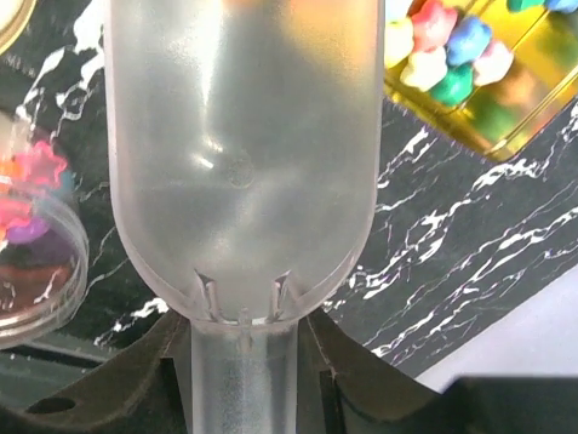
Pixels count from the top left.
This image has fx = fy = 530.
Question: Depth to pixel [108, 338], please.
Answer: 34.7 cm

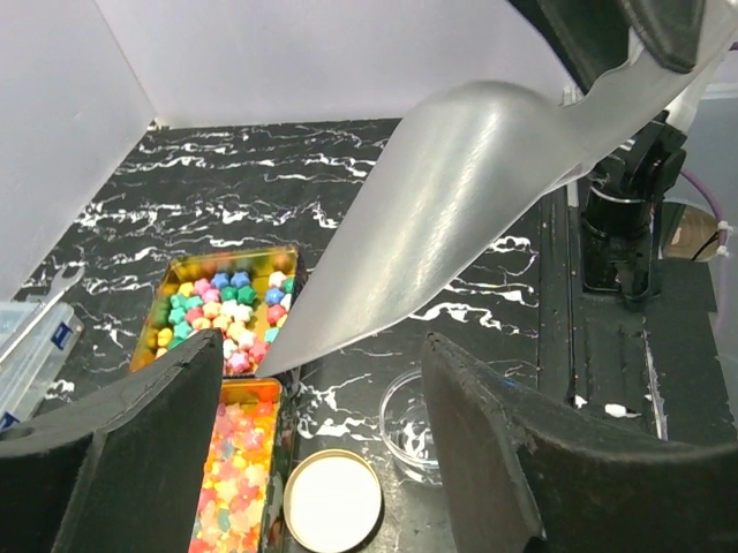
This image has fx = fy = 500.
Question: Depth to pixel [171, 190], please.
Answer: 78.4 cm

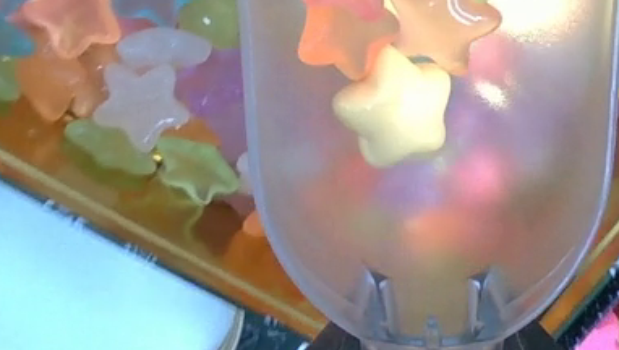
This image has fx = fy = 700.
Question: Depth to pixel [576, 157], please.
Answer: 10.9 cm

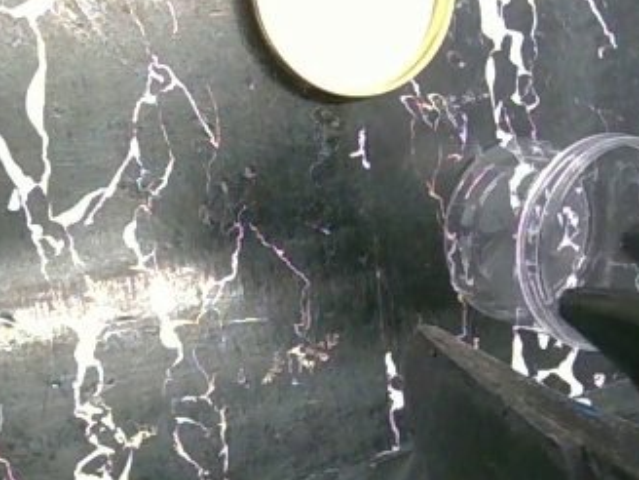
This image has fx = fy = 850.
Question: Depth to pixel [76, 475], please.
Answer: 31.1 cm

